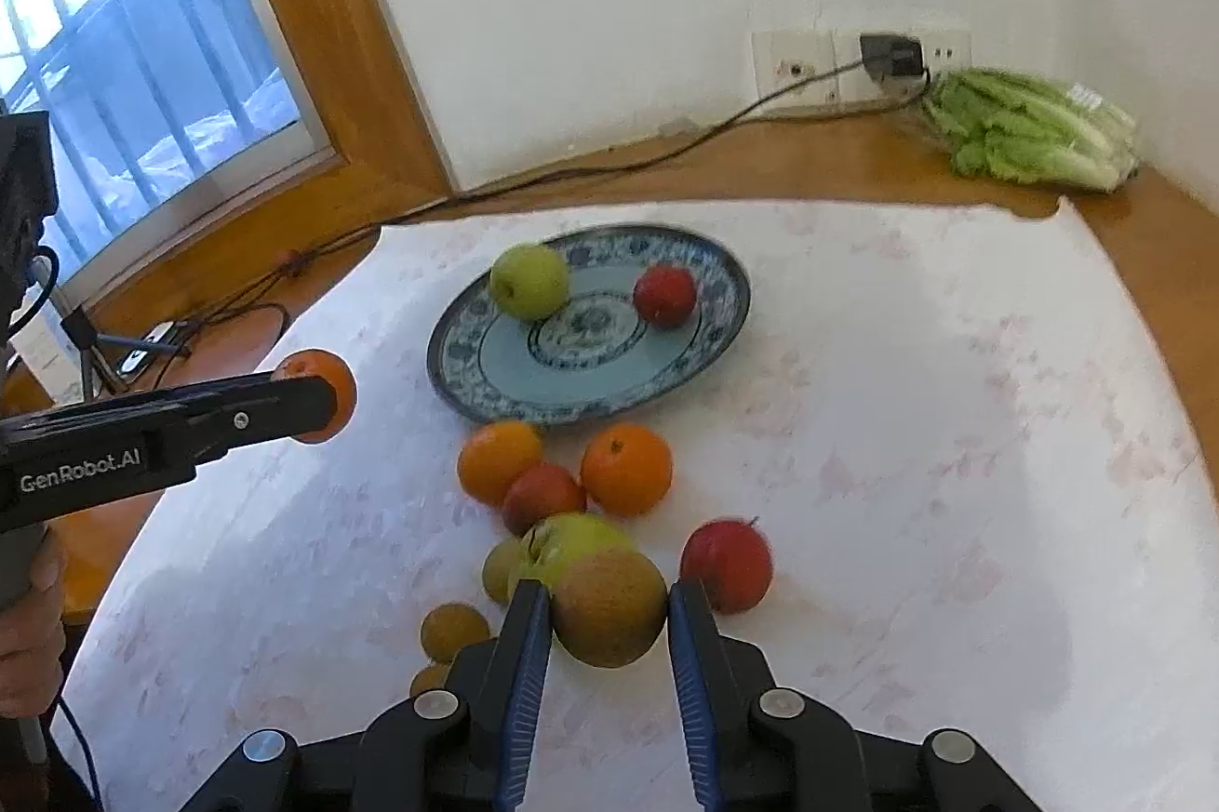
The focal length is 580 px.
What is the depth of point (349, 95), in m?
0.43
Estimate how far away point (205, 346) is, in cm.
48.7
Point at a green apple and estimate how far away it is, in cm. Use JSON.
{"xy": [530, 275], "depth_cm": 29.8}
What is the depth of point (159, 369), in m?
0.48
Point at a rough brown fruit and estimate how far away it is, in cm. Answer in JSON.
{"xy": [609, 611], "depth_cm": 11.5}
